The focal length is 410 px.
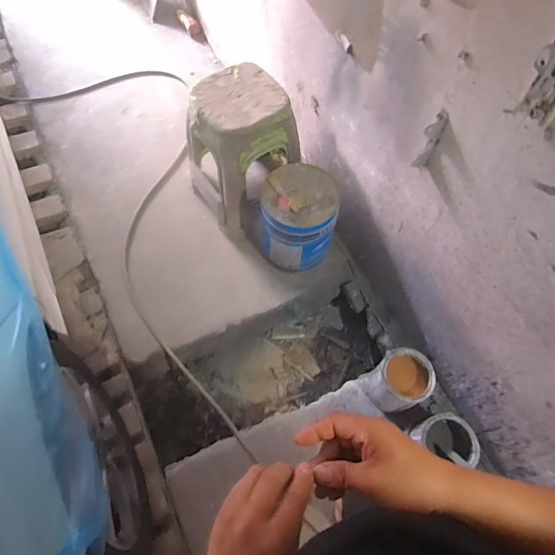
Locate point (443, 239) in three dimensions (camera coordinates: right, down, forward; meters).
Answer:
(0.454, -0.105, 1.121)

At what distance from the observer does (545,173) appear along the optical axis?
0.751 metres

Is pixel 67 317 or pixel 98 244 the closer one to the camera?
pixel 67 317

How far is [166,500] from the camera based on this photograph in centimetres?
126.0

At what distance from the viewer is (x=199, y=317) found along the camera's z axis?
1583 mm

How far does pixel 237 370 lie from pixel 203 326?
0.997 ft

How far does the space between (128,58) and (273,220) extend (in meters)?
1.542

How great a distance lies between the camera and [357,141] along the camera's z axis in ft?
4.248

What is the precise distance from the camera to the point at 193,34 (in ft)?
7.704

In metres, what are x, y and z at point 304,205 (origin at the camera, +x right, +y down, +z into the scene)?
(0.089, -0.240, 1.368)

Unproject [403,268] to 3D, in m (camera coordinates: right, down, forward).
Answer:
(0.426, -0.029, 1.380)

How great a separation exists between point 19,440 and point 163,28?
2.418 meters

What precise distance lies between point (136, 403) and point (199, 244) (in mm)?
634

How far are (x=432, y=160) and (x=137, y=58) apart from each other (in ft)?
6.316

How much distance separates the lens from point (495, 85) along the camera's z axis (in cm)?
77.5

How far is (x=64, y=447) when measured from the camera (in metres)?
0.735

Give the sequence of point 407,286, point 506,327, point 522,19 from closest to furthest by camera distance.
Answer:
point 522,19 → point 506,327 → point 407,286

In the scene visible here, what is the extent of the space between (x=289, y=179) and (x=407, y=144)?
44.8 centimetres

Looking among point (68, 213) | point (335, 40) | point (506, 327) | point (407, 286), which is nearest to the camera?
point (506, 327)

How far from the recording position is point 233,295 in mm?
1621

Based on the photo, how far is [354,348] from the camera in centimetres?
181.4

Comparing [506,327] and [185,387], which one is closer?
[506,327]

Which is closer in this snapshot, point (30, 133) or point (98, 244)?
point (98, 244)
